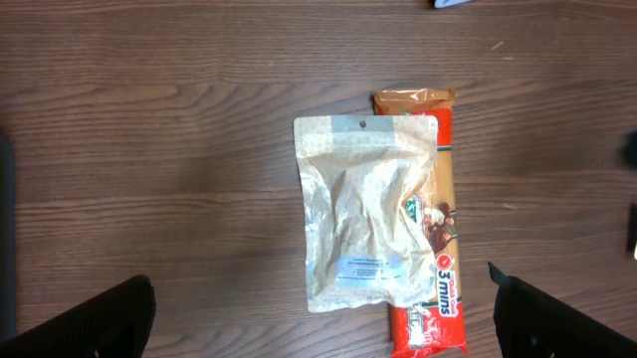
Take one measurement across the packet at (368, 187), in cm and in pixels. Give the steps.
True size ≈ 21.9 cm
Edges: (365, 117), (375, 302)
Size in pixels = √((375 - 365)² + (302 - 117)²) = 185 px
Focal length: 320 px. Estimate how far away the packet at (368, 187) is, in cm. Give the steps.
Depth = focal length · true size / size in pixels = 320 · 21.9 / 185 = 37.9 cm
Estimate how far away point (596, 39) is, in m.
0.425
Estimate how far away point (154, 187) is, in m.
0.365
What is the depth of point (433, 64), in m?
0.399
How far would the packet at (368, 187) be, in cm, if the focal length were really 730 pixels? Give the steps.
Depth = focal length · true size / size in pixels = 730 · 21.9 / 185 = 86.4 cm
